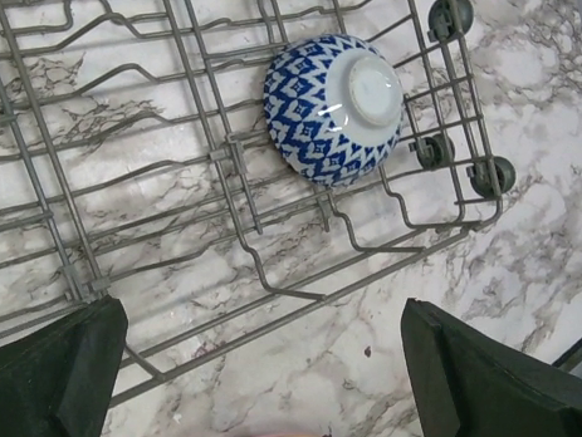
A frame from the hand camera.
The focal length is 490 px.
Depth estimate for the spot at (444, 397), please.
114 mm
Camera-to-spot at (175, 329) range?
335 mm
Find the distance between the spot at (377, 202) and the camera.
435 mm
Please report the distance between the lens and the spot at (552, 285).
566 mm
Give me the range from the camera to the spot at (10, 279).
285 mm
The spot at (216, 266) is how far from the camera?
353 mm
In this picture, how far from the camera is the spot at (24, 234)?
291 mm
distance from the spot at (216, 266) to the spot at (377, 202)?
160 mm
